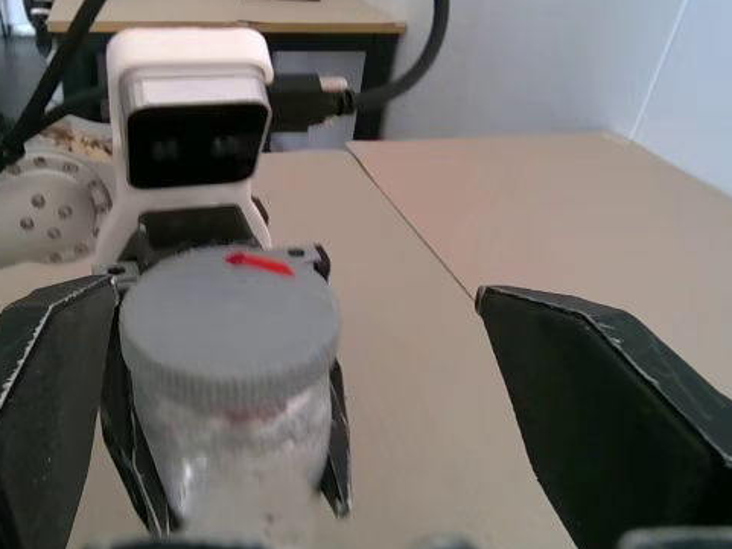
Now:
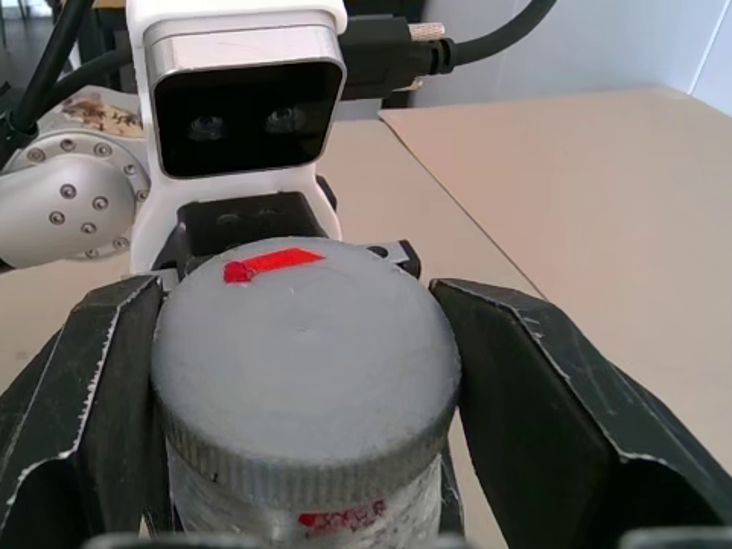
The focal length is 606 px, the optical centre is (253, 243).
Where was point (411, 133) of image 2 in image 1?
[375, 163]
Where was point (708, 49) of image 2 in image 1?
[646, 99]
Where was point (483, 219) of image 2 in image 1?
[436, 245]
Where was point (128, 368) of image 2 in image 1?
on the gripper
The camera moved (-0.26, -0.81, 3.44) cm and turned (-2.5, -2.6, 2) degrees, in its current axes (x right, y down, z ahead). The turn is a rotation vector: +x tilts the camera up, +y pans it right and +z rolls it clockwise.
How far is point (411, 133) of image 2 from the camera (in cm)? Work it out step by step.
In image 1: (375, 163)
Lens distortion: small
With the camera's turn undone = (375, 163) rotated by (2.5, 2.6, -2) degrees = (401, 130)
Disparity in x = 401 - 411 = -10 px
Pixels from centre = 401 - 253 = 148 px
Depth = (focal length * move right - pixels from centre * move ahead) / disparity = (606 * (-0.26) - 148 * 3.44) / (-10) = (-157.56 - 509.12) / (-10) = -666.68 / (-10) = 66.7 cm
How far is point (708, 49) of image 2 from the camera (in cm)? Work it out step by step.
In image 1: (646, 99)
Lens distortion: small
With the camera's turn undone = (646, 99) rotated by (2.5, 2.6, -2) degrees = (685, 51)
Disparity in x = 685 - 708 = -23 px
Pixels from centre = 685 - 253 = 432 px
Depth = (focal length * move right - pixels from centre * move ahead) / disparity = (606 * (-0.26) - 432 * 3.44) / (-23) = (-157.56 - 1486.08) / (-23) = -1643.64 / (-23) = 71.5 cm
